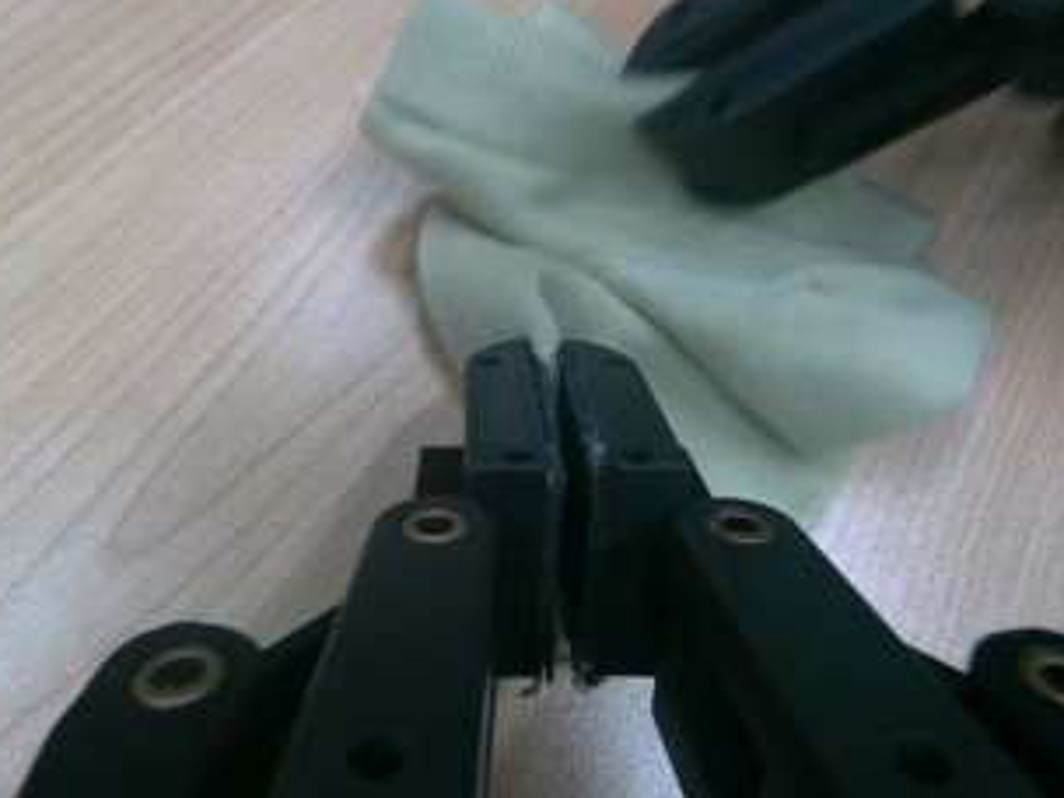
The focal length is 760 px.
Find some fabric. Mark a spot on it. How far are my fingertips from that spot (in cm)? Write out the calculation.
Where the fingertips would meet: pixel (537, 432), depth ≈ 11.4 cm
Fabric: pixel (799, 344), depth ≈ 11.2 cm
Ahead = object depth − fingertip depth = 11.2 − 11.4 = -0.2 cm
Right of the fingertips ≈ 3.9 cm
Down from the fingertips ≈ -1.3 cm
Straight-line distance = √(ahead² + right² + down²) = √((-0.2)² + 3.9² + (-1.3)²) = 4.1 cm
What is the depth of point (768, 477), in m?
0.102
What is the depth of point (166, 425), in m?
0.111
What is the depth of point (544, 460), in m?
0.076
